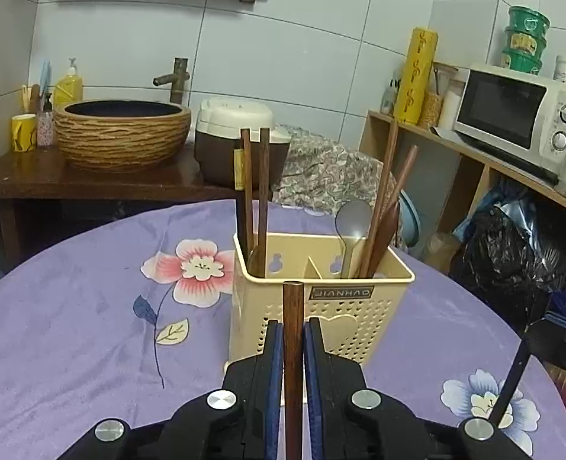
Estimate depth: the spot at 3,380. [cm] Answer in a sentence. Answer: Seen from the camera, the spot at 3,380 lies at a depth of 25.7 cm.
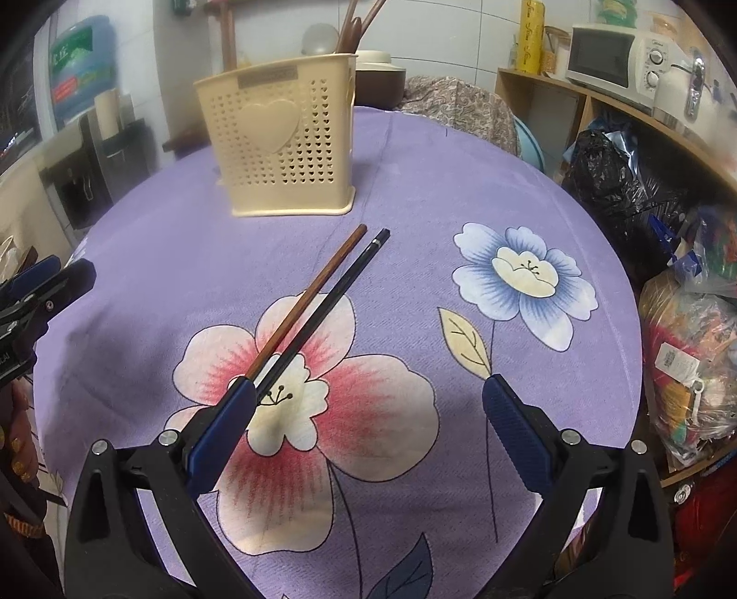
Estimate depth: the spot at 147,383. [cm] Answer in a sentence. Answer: Seen from the camera, the spot at 147,383 lies at a depth of 14.5 cm.
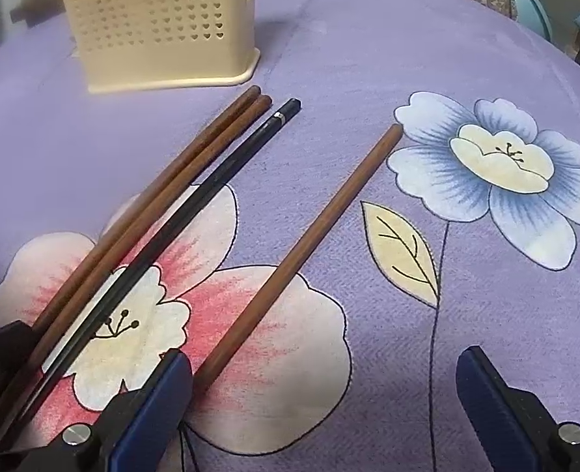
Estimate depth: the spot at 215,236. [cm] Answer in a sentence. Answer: Seen from the camera, the spot at 215,236 lies at a depth of 17.2 cm.
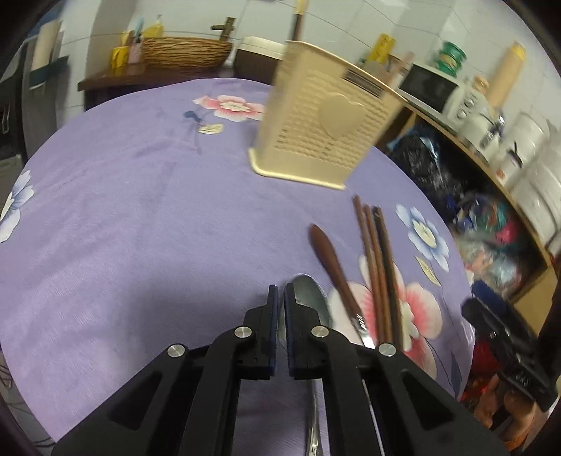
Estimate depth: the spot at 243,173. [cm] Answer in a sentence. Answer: Seen from the camera, the spot at 243,173 lies at a depth of 22.7 cm.
